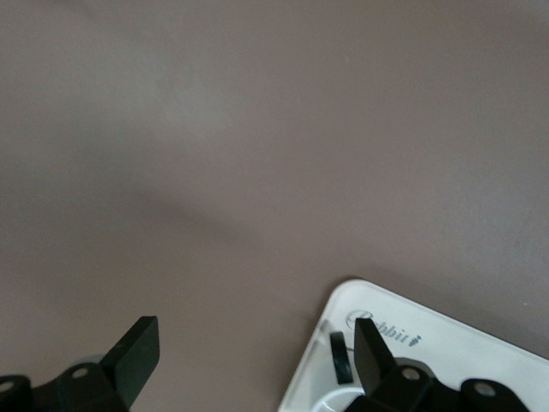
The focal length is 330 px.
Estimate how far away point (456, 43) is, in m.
0.363
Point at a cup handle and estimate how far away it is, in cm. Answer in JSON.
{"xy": [342, 356], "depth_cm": 32.7}
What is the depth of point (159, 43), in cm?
39.9
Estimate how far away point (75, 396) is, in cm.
9.6
